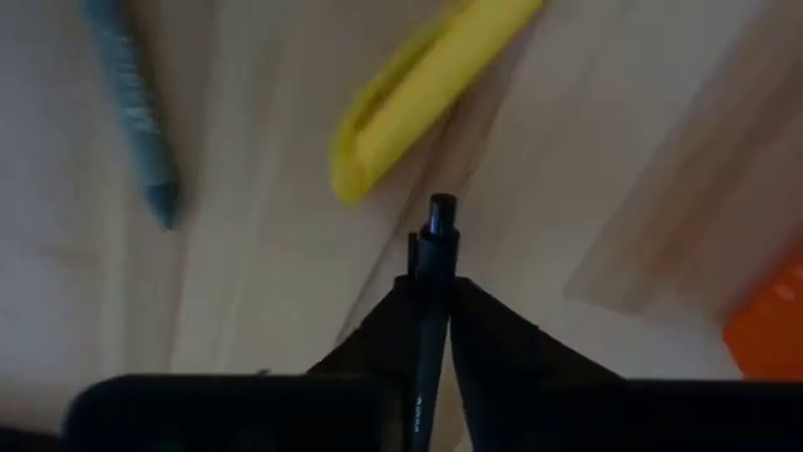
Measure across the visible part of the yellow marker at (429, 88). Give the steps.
Actual size ≈ 1.7 cm
Edges: (394, 55), (449, 107)
Size in pixels = √((449 - 394)² + (107 - 55)²) = 76 px
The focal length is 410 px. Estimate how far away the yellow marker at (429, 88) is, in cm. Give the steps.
Distance from the camera = focal length × actual size / size in pixels = 410 × 1.7 / 76 = 9.2 cm
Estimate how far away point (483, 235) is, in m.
0.12
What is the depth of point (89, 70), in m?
0.09
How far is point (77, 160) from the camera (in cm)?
10.4
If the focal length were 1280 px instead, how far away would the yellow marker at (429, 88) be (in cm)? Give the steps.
Distance from the camera = focal length × actual size / size in pixels = 1280 × 1.7 / 76 = 28.6 cm
